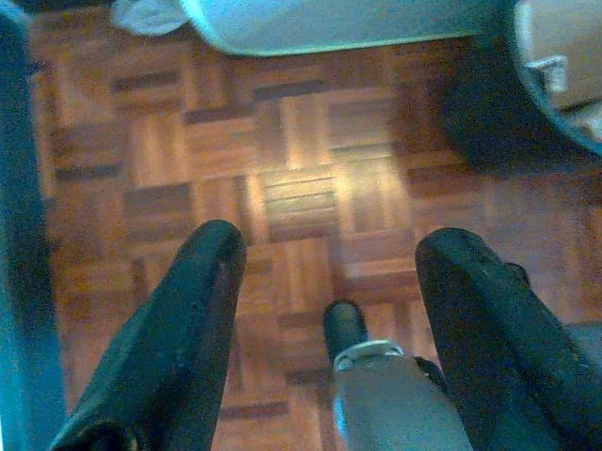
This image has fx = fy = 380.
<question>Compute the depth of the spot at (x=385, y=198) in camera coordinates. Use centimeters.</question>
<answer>65</answer>
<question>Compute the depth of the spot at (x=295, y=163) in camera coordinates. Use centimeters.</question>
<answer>65</answer>
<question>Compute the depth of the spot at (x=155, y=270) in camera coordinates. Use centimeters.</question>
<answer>67</answer>
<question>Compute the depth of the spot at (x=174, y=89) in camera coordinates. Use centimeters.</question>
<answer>66</answer>
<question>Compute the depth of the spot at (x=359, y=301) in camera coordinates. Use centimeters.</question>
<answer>64</answer>
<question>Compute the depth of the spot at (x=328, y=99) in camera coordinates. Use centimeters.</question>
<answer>64</answer>
